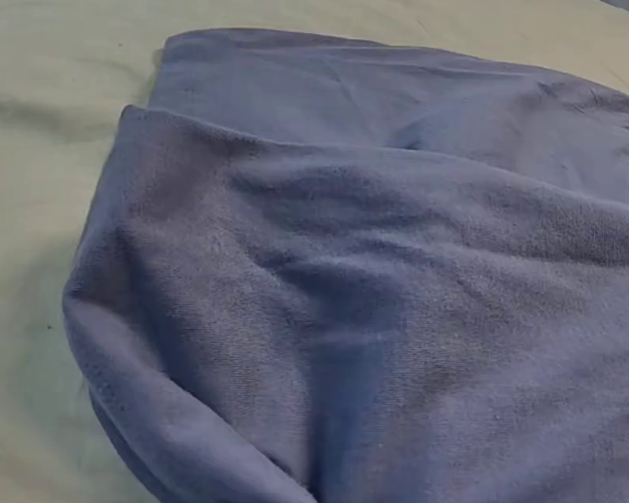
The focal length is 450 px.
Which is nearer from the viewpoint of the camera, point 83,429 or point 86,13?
point 83,429

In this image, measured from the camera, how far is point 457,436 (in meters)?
0.11

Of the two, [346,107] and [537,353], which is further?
[346,107]

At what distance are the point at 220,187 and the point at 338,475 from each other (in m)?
0.10

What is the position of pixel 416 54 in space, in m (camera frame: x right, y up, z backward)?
(0.061, 0.120, -0.252)

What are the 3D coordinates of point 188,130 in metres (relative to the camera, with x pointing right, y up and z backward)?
(-0.044, 0.044, -0.152)

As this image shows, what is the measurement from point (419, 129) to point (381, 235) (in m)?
0.07

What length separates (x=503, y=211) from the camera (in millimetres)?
158

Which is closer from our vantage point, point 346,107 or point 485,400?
point 485,400

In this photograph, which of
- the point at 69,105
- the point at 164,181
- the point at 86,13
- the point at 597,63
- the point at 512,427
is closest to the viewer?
the point at 512,427

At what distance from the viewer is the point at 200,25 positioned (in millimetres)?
279

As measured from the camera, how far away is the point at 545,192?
0.539ft

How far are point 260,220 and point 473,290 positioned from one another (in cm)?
7.4

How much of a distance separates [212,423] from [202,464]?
0.01m

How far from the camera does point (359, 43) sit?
0.26 metres

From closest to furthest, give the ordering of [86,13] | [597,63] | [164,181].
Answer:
[164,181] < [86,13] < [597,63]

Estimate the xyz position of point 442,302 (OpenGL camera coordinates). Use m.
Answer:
(0.039, -0.015, -0.133)

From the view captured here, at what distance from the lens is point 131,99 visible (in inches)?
7.98

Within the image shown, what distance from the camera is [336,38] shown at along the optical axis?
0.856ft

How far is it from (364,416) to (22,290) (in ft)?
0.37

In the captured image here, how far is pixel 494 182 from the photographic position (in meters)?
0.16

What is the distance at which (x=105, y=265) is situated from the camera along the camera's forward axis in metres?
0.12

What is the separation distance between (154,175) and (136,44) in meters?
0.17
